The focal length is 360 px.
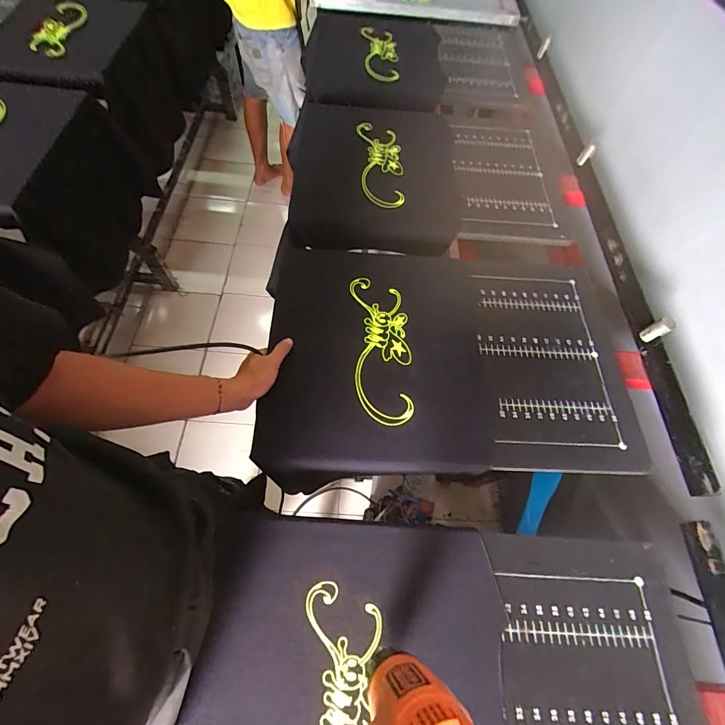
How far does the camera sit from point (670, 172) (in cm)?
71.2

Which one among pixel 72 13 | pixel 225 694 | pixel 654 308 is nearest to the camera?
pixel 225 694

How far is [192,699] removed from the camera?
0.393m

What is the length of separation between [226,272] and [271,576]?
178.5 centimetres

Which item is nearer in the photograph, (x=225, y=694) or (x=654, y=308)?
(x=225, y=694)

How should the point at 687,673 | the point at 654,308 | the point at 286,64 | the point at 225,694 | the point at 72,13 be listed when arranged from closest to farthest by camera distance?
the point at 225,694, the point at 687,673, the point at 654,308, the point at 72,13, the point at 286,64

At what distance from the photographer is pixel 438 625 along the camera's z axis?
1.446 ft

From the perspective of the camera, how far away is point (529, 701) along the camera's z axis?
41.6 centimetres

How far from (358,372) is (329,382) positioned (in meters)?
0.050

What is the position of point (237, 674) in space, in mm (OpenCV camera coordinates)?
(-140, 348, 405)

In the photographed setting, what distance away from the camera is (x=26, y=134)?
42.04 inches

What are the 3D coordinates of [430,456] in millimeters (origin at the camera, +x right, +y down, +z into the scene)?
(96, 134, 515)

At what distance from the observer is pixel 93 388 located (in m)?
0.411

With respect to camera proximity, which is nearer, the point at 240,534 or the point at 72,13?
the point at 240,534

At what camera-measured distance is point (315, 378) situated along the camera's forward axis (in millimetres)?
592

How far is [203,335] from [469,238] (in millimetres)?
1669

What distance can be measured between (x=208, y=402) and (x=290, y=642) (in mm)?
310

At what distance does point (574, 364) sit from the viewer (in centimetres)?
61.7

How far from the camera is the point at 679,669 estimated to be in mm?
445

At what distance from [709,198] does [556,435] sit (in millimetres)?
499

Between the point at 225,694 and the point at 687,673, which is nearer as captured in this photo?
the point at 225,694

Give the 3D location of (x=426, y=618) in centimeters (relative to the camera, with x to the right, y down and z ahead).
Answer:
(7.8, 31.3, 44.2)

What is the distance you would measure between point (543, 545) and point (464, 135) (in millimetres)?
906
